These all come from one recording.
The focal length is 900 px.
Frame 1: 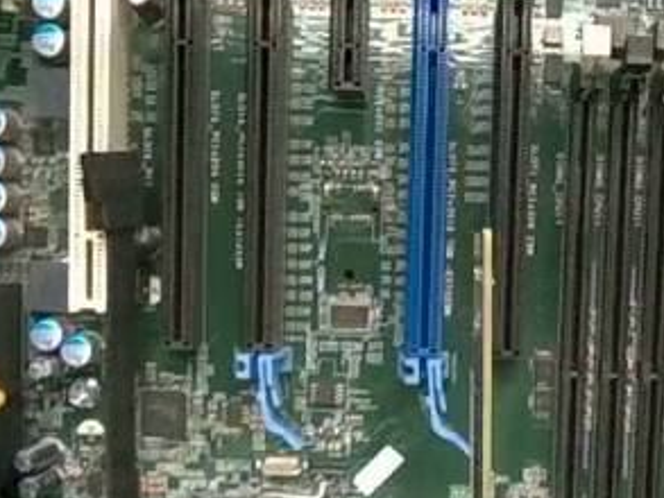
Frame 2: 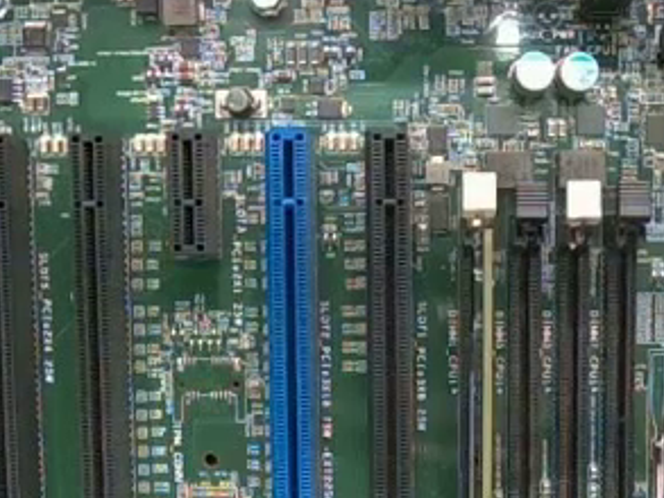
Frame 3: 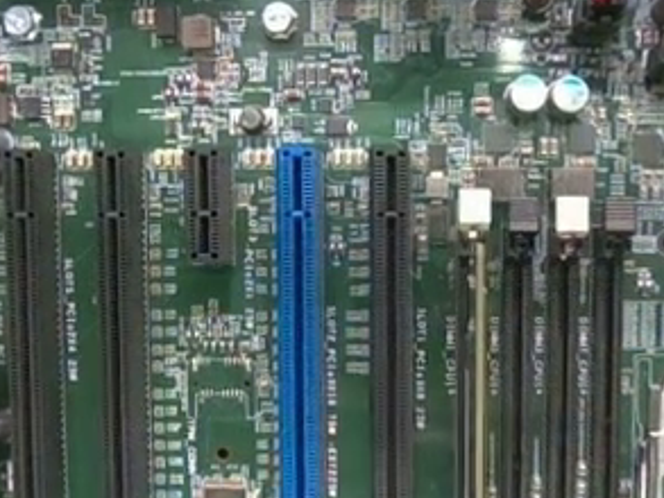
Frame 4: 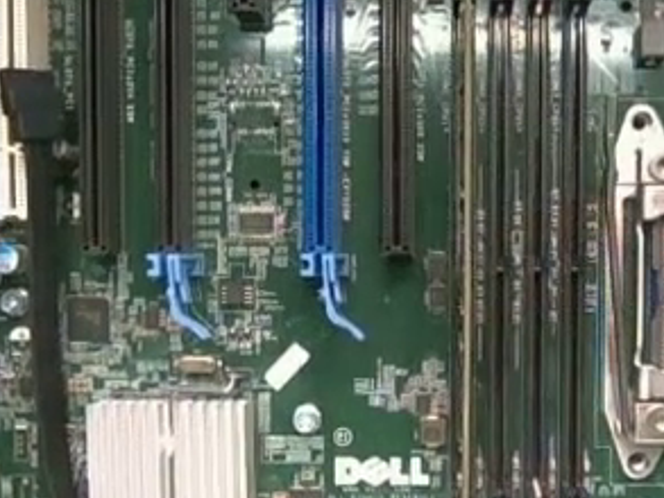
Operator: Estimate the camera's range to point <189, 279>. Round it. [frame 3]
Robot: 8 in
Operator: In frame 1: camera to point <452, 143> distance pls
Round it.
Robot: 9 in
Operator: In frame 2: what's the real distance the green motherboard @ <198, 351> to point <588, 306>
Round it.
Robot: 3 in
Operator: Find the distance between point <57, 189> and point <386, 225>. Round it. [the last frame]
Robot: 4 in
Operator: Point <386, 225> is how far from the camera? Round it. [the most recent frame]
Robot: 10 in
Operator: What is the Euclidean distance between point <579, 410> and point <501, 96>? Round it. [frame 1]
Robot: 3 in
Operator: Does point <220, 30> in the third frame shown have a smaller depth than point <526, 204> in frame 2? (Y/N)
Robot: N
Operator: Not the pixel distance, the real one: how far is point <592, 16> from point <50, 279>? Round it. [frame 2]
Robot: 5 in
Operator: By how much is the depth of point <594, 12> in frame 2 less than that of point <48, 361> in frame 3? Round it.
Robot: 1 in
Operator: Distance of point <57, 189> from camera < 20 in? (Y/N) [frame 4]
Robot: Y
